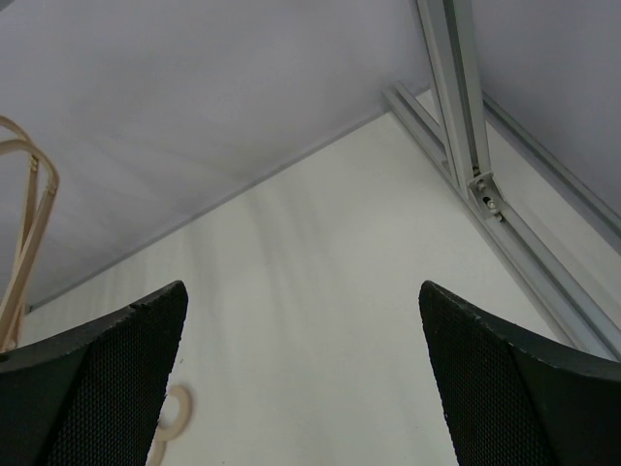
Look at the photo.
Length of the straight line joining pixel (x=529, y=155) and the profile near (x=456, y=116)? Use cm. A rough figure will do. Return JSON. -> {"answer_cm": 23}
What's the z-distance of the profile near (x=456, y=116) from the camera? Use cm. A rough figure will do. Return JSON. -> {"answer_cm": 41}
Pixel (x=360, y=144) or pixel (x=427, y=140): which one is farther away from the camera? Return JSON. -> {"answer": "pixel (x=360, y=144)"}
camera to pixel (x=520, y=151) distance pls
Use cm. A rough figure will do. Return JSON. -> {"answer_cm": 57}
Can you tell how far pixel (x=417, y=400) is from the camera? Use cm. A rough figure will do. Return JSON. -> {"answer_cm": 45}
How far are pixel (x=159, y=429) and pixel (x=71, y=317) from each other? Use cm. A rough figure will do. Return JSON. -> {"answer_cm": 41}
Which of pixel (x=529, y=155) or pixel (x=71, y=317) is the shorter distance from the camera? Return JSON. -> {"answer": "pixel (x=529, y=155)"}
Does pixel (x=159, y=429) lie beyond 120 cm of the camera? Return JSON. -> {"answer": false}
